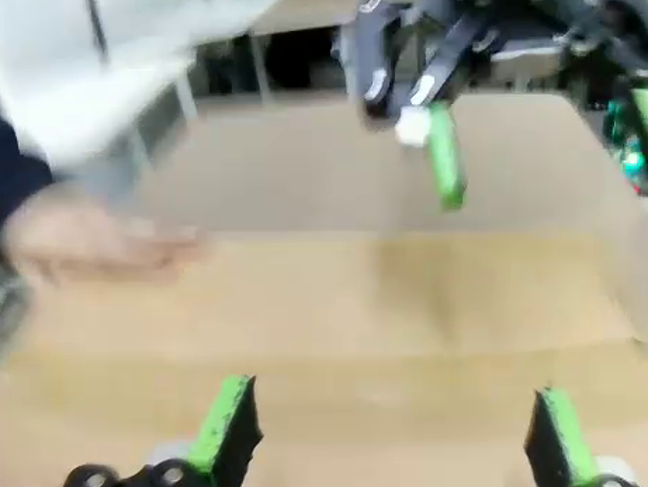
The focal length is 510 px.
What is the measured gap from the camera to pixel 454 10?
0.19 meters

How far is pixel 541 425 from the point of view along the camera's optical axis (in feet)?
0.39

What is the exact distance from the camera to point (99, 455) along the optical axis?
197mm

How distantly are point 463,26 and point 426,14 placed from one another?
22mm

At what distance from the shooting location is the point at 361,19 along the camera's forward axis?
192mm

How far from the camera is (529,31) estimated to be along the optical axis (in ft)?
0.58

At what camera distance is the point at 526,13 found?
182 mm

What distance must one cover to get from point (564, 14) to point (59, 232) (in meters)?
0.31

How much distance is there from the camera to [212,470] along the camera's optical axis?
99mm

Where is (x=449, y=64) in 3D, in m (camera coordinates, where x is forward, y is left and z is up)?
(0.172, -0.044, 0.065)

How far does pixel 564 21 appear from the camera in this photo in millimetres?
176

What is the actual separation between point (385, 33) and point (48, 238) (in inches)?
9.87

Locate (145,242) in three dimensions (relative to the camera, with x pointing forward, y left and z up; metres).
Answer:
(0.301, 0.111, 0.002)

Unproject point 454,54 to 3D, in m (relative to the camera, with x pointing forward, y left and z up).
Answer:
(0.174, -0.047, 0.070)

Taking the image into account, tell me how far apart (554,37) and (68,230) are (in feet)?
0.98

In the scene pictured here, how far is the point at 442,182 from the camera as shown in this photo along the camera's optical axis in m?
0.17
